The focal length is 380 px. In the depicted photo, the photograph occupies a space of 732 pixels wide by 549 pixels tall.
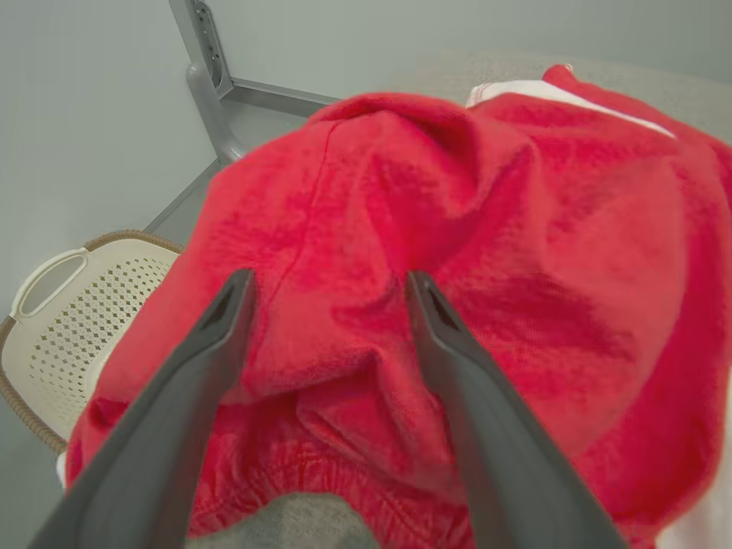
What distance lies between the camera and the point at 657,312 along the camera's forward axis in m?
0.107

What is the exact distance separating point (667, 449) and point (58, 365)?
0.602 metres

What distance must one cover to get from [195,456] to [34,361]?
1.719 ft

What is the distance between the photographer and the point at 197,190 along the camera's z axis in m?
0.647

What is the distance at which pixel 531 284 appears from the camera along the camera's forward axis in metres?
0.108

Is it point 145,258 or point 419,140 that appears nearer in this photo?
point 419,140

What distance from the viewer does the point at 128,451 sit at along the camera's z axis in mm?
56

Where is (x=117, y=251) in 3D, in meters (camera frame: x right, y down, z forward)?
(-0.348, -0.032, 0.482)

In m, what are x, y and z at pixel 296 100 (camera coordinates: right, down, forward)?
(-0.158, -0.404, 0.838)

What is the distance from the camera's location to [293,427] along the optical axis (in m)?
0.118

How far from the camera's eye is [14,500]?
36.9cm

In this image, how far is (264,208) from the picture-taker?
0.369 feet

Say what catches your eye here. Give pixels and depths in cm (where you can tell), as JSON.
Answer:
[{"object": "grey metal post", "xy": [207, 84]}, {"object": "cream perforated basket", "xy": [75, 321], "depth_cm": 46.8}]

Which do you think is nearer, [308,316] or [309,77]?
[308,316]

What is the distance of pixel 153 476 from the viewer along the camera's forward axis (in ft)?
0.184

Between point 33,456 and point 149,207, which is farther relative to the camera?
point 149,207

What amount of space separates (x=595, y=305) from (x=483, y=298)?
27mm
